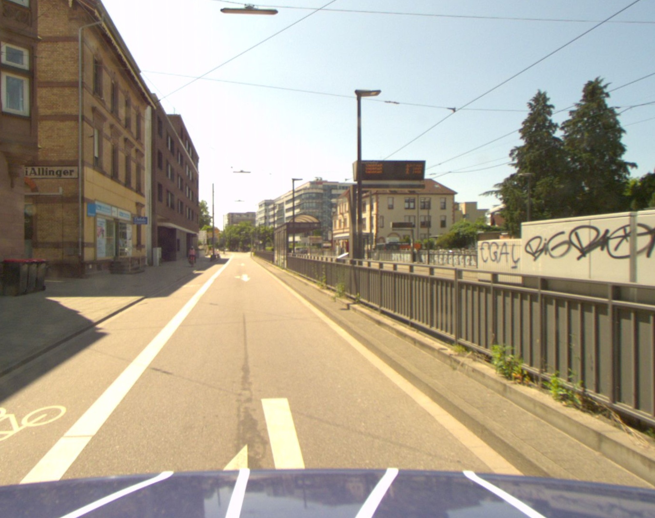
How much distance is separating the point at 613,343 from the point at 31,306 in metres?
12.0

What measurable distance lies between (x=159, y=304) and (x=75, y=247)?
9.27 metres

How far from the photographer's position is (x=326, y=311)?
1014 centimetres

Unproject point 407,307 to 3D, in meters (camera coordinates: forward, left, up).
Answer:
(6.98, -1.12, -0.73)

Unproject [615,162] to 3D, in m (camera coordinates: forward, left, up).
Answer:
(43.50, -24.15, 8.41)

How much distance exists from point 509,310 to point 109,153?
2313 cm

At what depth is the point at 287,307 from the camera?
11465 millimetres

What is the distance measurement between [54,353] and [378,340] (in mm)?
5143

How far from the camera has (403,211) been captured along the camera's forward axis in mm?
83626

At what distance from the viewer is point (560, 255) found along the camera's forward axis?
12.9ft

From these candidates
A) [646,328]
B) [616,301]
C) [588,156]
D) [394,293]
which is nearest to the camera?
[646,328]

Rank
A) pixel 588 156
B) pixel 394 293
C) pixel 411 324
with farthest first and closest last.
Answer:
pixel 588 156 > pixel 394 293 > pixel 411 324

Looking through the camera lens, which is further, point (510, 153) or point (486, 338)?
point (510, 153)

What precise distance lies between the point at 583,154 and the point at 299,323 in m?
43.8

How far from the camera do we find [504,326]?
4.46m

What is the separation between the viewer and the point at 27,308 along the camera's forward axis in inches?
391

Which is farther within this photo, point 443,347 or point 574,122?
point 574,122

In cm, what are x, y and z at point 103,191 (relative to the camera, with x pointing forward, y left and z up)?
(2100, 1181, 349)

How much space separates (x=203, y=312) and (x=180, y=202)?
42.3 meters

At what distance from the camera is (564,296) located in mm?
3842

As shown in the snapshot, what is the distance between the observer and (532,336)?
4141 millimetres

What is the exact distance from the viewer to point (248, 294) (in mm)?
14644
